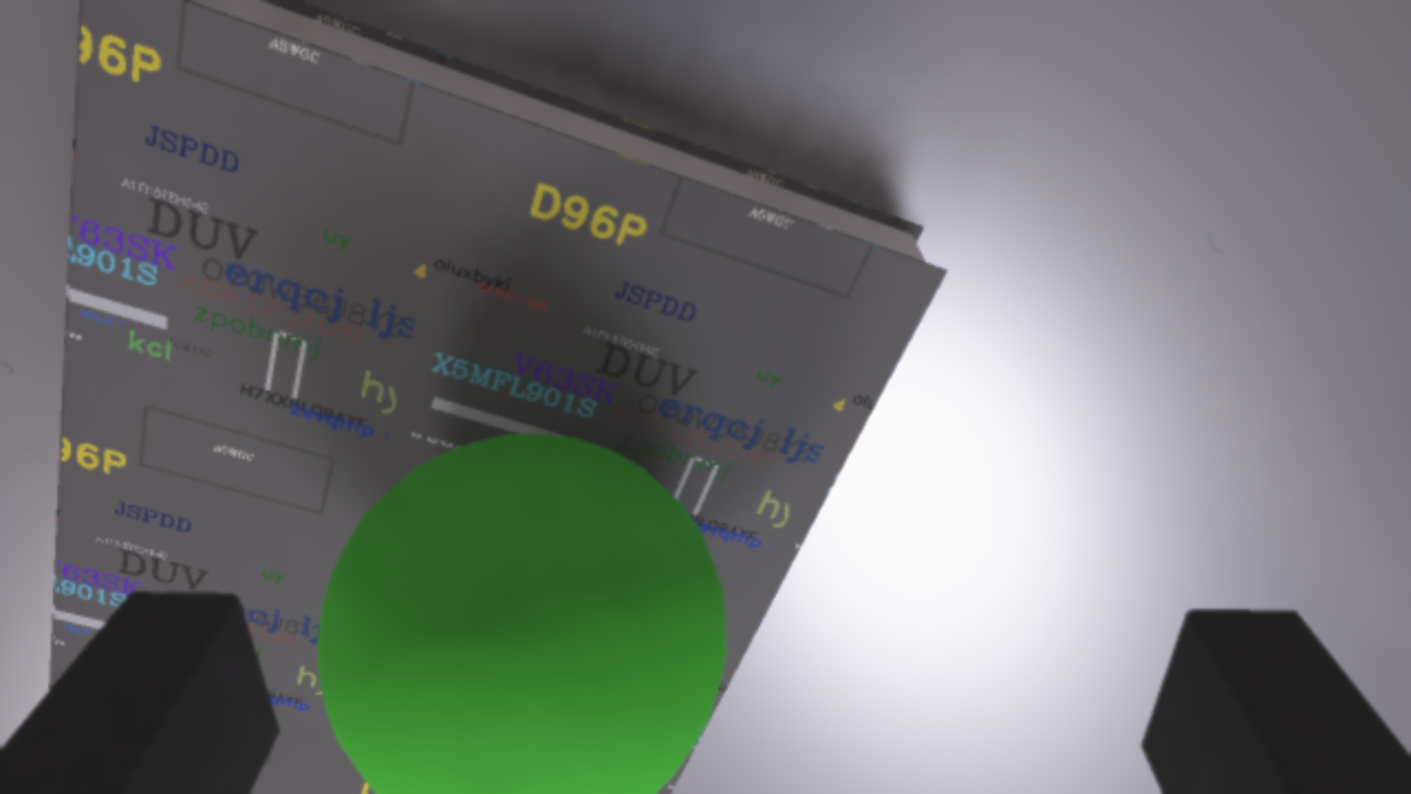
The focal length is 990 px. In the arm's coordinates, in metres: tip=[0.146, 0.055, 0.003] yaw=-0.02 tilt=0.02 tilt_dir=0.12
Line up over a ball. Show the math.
Ball: pixel (523, 627)
Spot straight below the gripper: (704, 270)
Gap right in the picture ≈ -0.024 m
Gap up in the picture ≈ -0.028 m
Picture right, in the arm's axes = (cos(yaw), sin(yaw)) = (cos(-0.02), sin(-0.02)) = (1.000, -0.020)
Picture up, in the arm's axes = (-sin(yaw), cos(yaw)) = (0.020, 1.000)
Move = gap right × picture right + gap up × picture up = -0.024 × (1.000, -0.020) + (-0.028) × (0.020, 1.000) = (-0.025, -0.028) m
Target = tip + move = (0.146, 0.055) + (-0.025, -0.028) = (0.121, 0.027) m
Distance to move = √((-0.025)² + (-0.028)²) = 0.038 m
Already lined up (within 0.02 m)? 0.038 ≥ 0.02, so no
